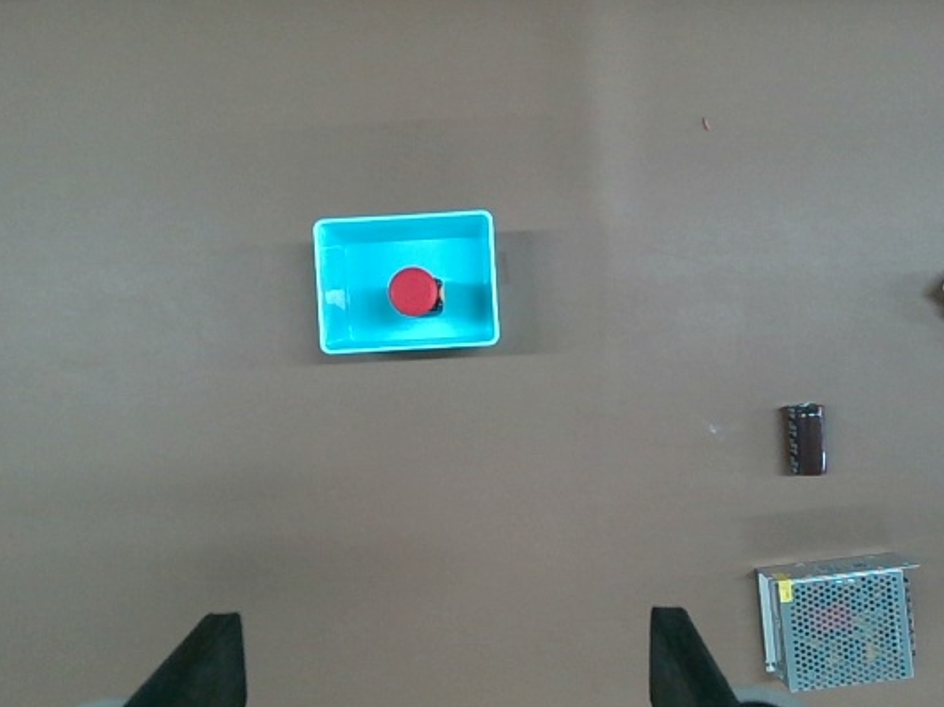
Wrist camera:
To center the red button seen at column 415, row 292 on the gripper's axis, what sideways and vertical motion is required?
You'd move 5.3 cm left and 8.7 cm up.

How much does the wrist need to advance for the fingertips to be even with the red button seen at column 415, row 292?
Looks like 38.7 cm.

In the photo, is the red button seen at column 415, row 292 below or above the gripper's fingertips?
The red button seen at column 415, row 292 appears above the gripper's fingertips in the photo.

